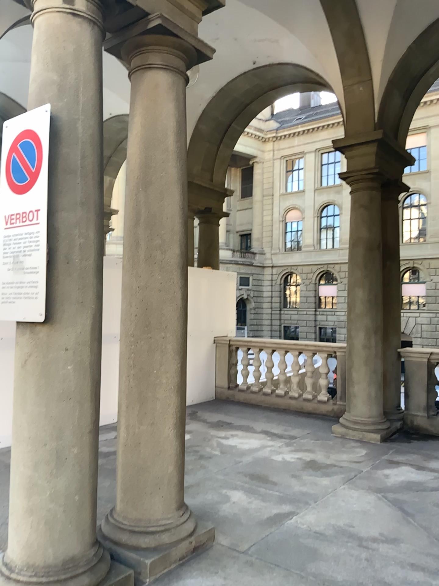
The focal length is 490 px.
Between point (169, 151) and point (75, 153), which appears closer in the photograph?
point (75, 153)

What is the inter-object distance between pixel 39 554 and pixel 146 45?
2.78 metres

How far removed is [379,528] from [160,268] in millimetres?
2228

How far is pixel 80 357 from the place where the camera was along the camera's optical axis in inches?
92.4

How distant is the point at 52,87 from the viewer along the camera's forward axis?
2389mm

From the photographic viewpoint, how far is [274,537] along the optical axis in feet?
9.89

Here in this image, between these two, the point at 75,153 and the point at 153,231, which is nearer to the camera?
the point at 75,153

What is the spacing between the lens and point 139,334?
2891 millimetres

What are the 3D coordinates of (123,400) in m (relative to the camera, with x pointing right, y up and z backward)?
(-0.57, -0.68, -2.90)

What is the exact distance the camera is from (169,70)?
294cm

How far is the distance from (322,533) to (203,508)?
837mm

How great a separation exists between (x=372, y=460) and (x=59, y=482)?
3.27 meters

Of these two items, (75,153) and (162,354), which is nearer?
(75,153)

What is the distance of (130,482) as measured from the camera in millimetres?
2836

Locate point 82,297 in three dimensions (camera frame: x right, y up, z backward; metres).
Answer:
(-0.67, -0.05, -2.37)

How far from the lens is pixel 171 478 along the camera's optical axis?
288 centimetres

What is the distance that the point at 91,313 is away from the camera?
2396mm

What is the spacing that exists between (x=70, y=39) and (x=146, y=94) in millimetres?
610

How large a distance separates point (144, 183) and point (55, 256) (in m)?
0.83

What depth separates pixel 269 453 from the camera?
472cm

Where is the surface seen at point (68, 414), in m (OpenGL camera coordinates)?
(-0.72, -0.61, -2.32)
